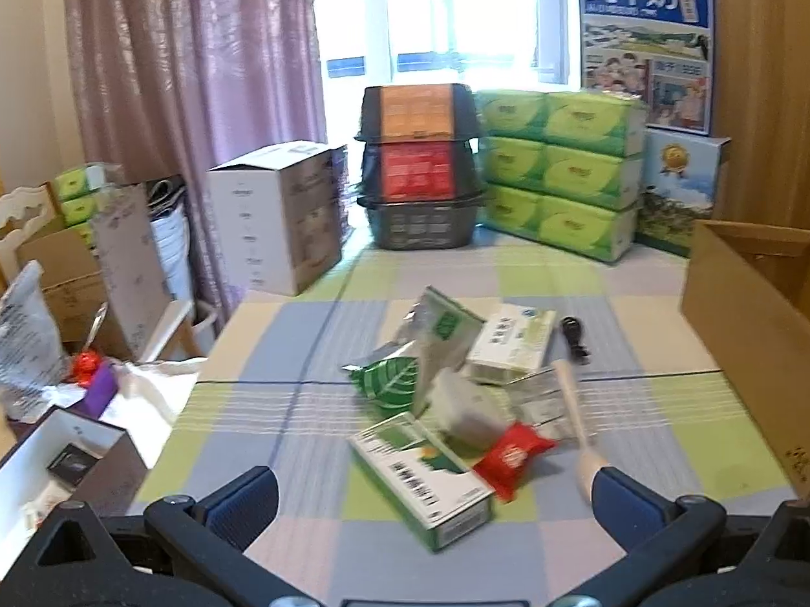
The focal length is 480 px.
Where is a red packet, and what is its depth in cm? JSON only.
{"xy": [514, 458], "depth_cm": 36.3}
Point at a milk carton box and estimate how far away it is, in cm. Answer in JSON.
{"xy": [646, 50], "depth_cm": 60.2}
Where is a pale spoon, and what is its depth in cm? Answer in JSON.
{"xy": [582, 421], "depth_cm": 40.2}
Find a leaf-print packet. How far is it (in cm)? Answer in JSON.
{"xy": [391, 384], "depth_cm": 44.3}
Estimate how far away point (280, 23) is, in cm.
125.0
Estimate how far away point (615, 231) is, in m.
0.67
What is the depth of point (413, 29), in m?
1.53
